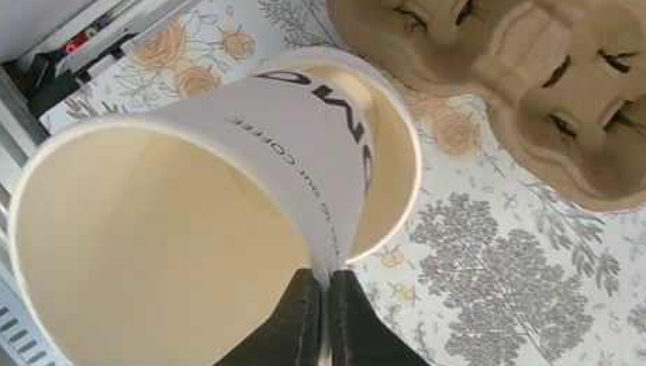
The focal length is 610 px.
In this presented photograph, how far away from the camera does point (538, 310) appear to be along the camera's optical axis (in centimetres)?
42.9

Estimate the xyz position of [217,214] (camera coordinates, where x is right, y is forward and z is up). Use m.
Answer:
(-0.036, 0.210, -0.011)

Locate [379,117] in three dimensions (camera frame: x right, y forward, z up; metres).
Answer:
(0.024, 0.253, 0.027)

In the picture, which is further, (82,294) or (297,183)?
(82,294)

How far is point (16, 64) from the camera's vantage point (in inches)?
17.78

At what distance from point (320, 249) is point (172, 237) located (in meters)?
0.076

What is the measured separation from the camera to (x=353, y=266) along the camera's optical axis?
1.405 ft

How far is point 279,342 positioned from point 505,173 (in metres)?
0.337

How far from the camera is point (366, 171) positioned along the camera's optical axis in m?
0.214

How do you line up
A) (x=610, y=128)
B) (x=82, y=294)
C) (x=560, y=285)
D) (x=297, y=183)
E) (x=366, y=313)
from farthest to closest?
(x=560, y=285), (x=610, y=128), (x=82, y=294), (x=297, y=183), (x=366, y=313)

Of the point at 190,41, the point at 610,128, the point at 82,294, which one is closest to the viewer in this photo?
the point at 82,294

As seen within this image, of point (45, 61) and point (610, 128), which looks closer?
point (610, 128)

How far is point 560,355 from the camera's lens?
0.438m

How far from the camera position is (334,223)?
0.497ft

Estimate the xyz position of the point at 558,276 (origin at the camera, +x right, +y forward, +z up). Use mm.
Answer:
(166, 421, -66)

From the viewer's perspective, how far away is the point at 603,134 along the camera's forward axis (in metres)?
0.354

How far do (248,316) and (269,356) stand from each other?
10.6 centimetres

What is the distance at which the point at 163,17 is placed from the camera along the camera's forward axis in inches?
16.08

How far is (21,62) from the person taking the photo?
0.451 m

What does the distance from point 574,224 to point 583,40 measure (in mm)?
133

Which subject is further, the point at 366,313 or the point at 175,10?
the point at 175,10

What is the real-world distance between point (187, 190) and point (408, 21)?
0.617ft
